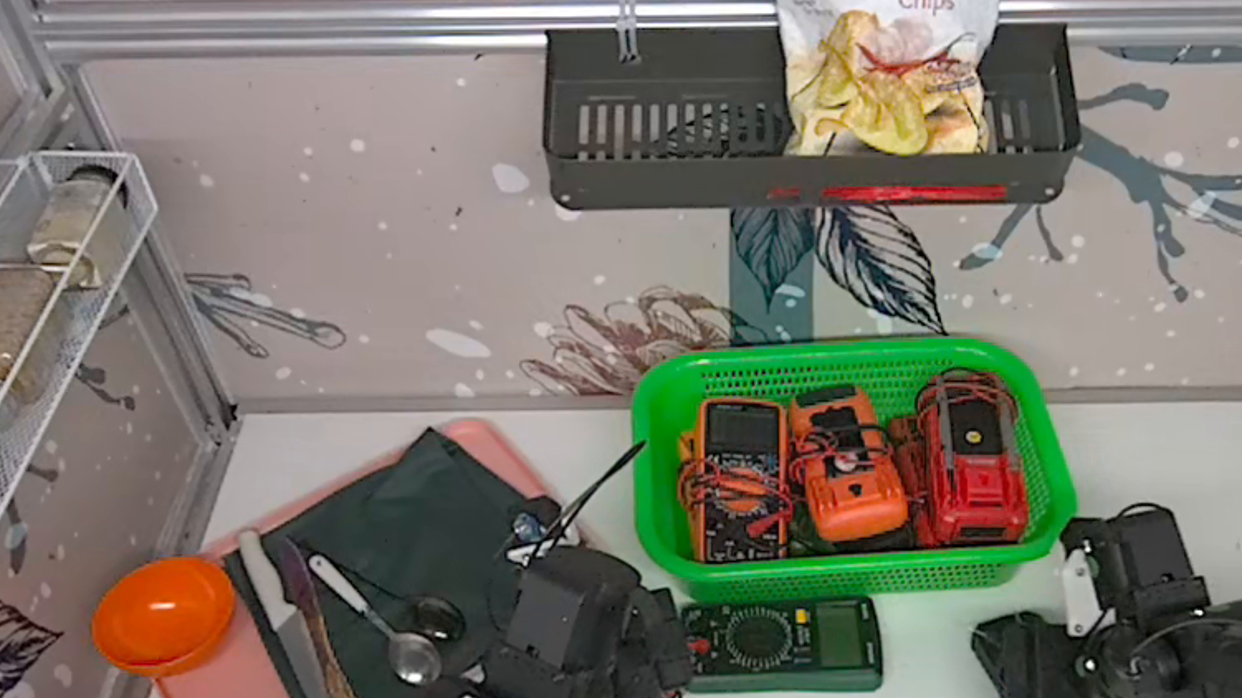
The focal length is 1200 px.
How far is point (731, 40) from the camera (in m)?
0.93
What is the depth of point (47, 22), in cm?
93.6
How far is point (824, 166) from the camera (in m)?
0.90
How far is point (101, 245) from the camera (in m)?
0.86
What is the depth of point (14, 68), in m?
0.95
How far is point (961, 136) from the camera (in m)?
0.89
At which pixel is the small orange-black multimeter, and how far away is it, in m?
(735, 457), 1.061 m
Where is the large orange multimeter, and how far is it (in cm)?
(852, 483), 104.3 cm
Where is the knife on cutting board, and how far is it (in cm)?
(281, 574), 109.0 cm
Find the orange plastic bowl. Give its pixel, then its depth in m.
(166, 614), 1.033 m
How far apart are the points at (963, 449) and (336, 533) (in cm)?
58.4
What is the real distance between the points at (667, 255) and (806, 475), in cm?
26.0
